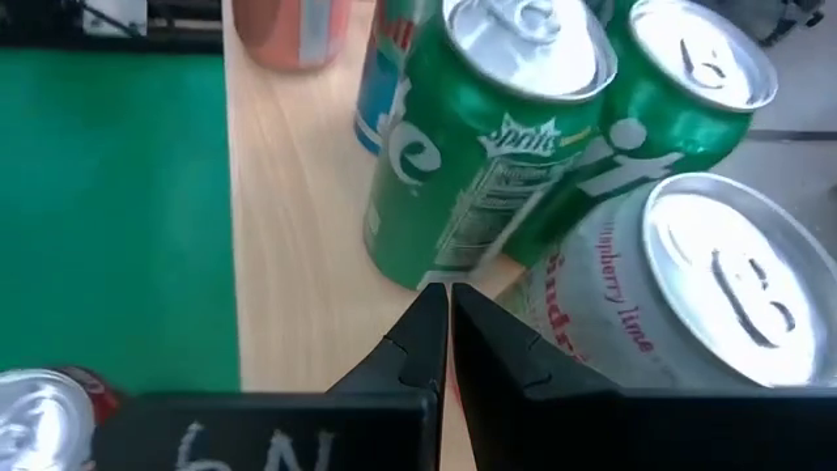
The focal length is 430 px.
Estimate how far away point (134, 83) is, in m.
0.397
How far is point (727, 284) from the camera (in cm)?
9.2
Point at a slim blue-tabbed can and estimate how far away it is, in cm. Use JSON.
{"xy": [402, 21], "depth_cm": 16.9}
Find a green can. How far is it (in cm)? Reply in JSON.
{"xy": [510, 67], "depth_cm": 11.0}
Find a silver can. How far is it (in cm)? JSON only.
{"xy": [682, 293], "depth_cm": 8.8}
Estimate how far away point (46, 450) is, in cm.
16.2
